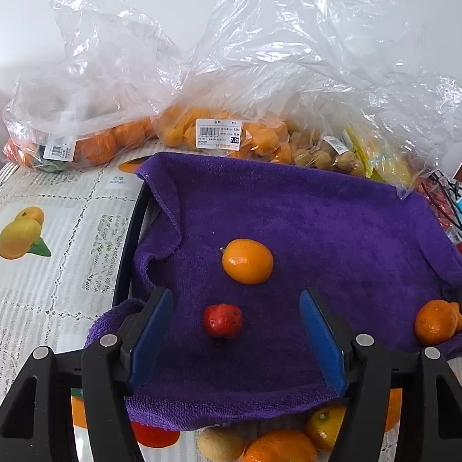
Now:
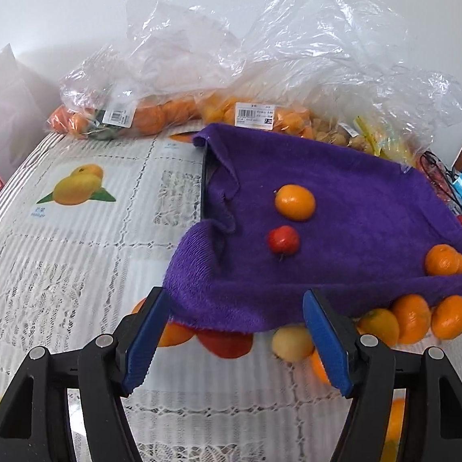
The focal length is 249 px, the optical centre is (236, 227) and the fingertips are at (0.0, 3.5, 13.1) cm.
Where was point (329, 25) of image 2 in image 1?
[294, 15]
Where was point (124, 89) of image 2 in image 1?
[65, 116]
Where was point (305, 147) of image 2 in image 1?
[275, 175]
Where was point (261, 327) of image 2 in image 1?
[185, 429]
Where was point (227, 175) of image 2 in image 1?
[168, 222]
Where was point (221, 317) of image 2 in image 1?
[139, 416]
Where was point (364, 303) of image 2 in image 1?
[320, 402]
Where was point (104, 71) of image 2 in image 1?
[43, 96]
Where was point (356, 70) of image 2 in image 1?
[334, 78]
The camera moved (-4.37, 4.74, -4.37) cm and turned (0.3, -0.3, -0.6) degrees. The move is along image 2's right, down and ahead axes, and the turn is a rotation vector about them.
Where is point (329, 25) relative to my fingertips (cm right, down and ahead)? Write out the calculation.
In image 1: (294, 15)
Lens distortion: too large to triangulate
Depth by eye ≈ 14.9 cm
Right of the camera ≈ 8.0 cm
Down from the camera ≈ -17.4 cm
Offset = (right, down, depth) − fingertips = (8.0, -17.4, 14.9) − (0.0, 3.5, 13.1) = (8.0, -20.9, 1.8) cm
Would closing now pinch that exact spot? no
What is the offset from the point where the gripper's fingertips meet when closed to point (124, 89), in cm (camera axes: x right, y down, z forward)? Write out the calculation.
In image 1: (65, 116)
Lens distortion: too large to triangulate
Depth by eye ≈ 22.4 cm
Right of the camera ≈ -12.4 cm
Down from the camera ≈ -15.4 cm
Offset = (right, down, depth) − fingertips = (-12.4, -15.4, 22.4) − (0.0, 3.5, 13.1) = (-12.4, -18.9, 9.3) cm
Would closing now pinch that exact spot? no
